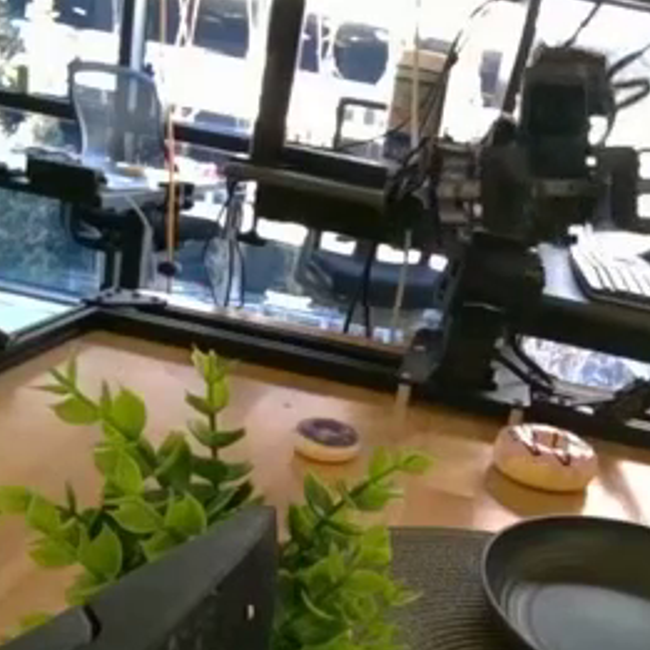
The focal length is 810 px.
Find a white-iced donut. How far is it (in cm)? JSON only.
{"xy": [544, 456], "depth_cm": 61.6}
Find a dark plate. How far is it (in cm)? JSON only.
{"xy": [579, 571], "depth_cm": 49.3}
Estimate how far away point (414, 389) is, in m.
0.77
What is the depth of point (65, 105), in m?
3.40
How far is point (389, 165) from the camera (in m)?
1.19
